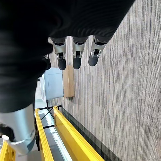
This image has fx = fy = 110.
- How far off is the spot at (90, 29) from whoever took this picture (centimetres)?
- 7.4 cm
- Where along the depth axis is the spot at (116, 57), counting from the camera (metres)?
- 0.755 m
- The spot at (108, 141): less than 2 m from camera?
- Yes
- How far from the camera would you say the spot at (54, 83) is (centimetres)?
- 122.2 cm
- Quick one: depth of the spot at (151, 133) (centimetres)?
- 59.3 cm
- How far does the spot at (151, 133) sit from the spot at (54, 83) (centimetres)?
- 96.4 cm
